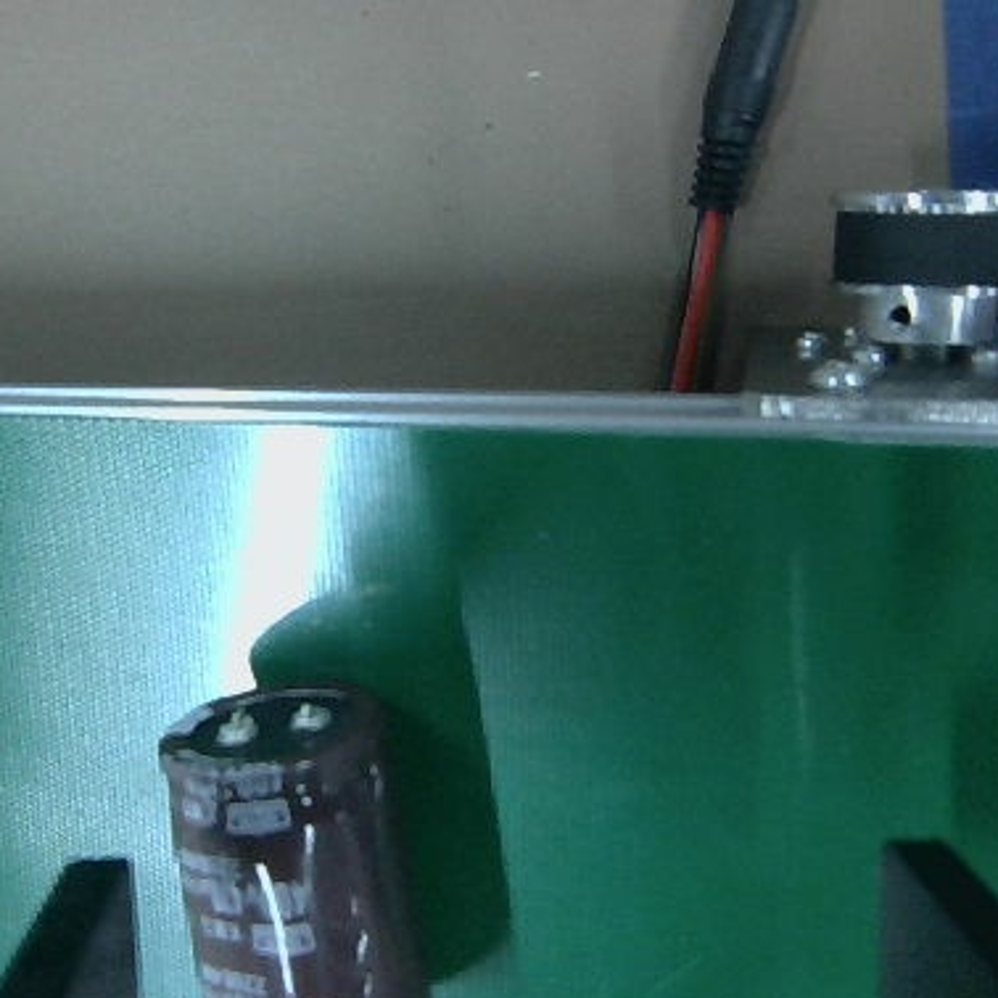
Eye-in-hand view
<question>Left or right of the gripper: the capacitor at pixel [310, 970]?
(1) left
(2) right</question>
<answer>1</answer>
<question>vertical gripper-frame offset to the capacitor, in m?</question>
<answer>0.014 meters down</answer>
